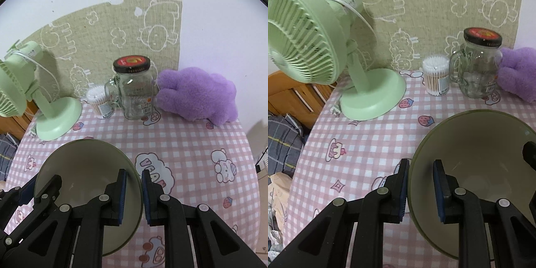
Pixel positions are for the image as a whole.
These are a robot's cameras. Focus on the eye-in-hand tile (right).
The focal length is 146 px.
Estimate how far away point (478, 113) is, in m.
0.127
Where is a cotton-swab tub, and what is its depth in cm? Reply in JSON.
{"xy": [436, 75], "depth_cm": 27.2}
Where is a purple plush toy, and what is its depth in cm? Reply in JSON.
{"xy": [530, 76], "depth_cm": 24.2}
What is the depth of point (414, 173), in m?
0.104
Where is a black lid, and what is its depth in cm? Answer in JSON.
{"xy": [482, 36], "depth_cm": 19.5}
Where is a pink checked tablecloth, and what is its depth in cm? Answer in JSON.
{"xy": [362, 149], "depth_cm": 26.1}
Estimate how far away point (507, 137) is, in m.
0.128
